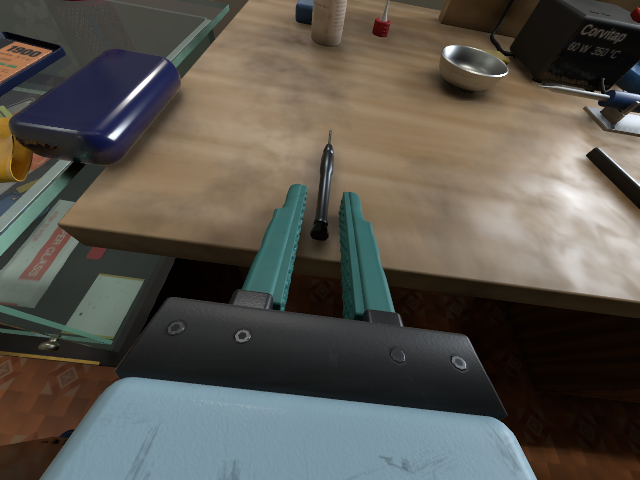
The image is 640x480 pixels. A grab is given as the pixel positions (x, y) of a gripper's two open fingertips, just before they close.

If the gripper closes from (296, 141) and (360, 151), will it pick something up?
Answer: No

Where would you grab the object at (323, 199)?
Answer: [[304, 180], [345, 186]]

